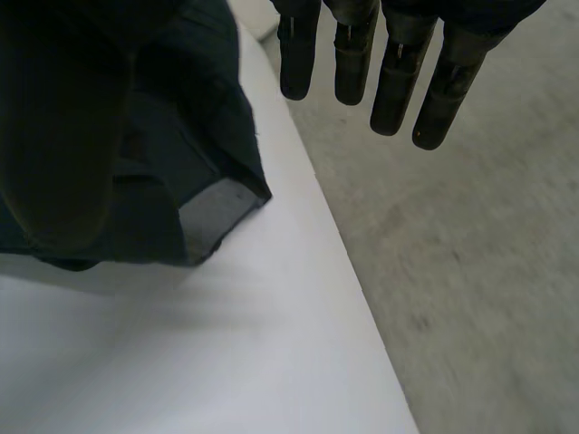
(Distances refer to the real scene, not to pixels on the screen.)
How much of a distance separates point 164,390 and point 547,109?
0.64 metres

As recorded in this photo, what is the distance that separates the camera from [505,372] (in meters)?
0.51

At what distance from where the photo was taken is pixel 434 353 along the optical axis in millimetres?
559

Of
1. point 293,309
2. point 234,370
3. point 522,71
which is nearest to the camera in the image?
point 234,370

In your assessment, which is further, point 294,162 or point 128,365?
point 294,162

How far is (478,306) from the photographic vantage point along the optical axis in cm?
54.0

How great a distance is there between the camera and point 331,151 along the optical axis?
2.444 ft

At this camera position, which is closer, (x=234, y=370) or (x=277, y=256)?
(x=234, y=370)

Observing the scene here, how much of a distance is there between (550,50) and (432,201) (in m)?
0.30

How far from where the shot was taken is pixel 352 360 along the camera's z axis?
0.48 m

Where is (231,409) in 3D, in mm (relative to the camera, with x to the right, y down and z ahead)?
(-42, 139, 257)

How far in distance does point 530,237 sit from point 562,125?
0.18 metres

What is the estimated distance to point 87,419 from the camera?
0.588 ft

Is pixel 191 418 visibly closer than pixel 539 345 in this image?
Yes

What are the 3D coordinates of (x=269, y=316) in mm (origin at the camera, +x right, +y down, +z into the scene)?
(-20, 101, 361)

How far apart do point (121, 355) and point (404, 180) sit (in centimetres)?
55.4

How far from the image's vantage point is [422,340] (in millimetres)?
572

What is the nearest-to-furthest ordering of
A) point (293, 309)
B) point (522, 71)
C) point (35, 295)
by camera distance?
point (35, 295) < point (293, 309) < point (522, 71)

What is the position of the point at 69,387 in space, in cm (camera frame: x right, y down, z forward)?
(-11.2, 8.7, 17.9)

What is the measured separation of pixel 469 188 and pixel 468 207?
32mm

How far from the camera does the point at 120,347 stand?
0.21m

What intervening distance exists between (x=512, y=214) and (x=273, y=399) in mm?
457

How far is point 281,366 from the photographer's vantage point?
0.33 meters
